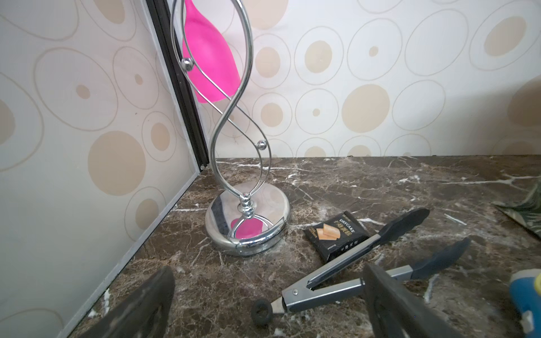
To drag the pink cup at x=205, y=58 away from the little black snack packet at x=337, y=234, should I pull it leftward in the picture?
Yes.
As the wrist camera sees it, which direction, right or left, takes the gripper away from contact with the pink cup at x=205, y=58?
Right.
